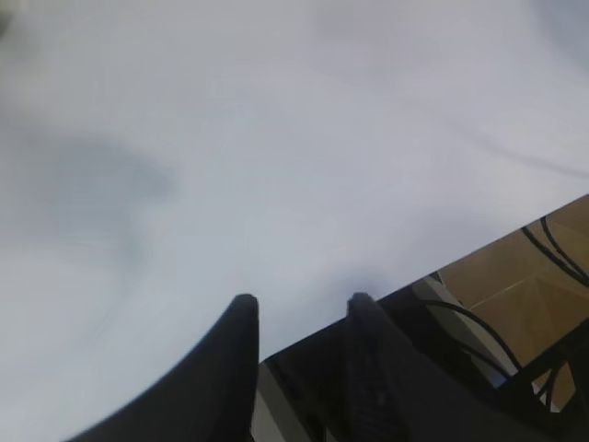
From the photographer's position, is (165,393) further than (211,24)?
No

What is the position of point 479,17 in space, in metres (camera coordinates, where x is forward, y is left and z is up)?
(0.362, -0.146, 0.148)

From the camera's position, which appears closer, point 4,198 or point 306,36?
point 4,198

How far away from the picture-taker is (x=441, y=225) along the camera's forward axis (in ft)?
1.188

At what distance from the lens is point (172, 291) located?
0.324m

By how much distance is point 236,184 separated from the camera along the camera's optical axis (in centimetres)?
33.1

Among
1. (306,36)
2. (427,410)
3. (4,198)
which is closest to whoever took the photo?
(427,410)

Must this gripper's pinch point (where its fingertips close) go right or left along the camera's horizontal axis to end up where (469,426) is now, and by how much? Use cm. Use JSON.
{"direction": "right", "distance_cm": 2.2}

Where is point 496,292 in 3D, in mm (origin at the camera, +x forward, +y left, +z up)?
(1218, -537, -233)

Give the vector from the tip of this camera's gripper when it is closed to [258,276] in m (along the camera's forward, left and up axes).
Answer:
(0.215, 0.030, -0.021)

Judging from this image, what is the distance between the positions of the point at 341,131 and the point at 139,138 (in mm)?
147

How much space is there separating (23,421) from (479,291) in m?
1.127

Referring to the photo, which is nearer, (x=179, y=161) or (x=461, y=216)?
(x=179, y=161)

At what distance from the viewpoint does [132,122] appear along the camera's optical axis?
1.034 feet

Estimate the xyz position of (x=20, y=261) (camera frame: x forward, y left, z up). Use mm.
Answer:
(305, 183, -38)

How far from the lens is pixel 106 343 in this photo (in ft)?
1.039

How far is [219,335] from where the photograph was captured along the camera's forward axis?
9.4 cm

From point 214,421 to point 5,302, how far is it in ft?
0.989

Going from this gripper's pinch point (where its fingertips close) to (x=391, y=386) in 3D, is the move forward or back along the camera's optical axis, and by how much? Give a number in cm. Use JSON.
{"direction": "back", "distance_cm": 4.4}

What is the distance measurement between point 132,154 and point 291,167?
0.368 feet

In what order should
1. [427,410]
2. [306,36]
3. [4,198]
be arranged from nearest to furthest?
[427,410] → [4,198] → [306,36]

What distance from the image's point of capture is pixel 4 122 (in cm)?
30.1

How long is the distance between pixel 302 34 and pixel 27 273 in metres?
0.254

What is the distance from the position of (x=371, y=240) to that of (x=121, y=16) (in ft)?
0.787

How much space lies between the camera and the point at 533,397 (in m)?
0.506

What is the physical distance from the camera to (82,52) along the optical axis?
1.011 ft

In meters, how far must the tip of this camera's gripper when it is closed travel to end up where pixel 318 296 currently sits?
0.228
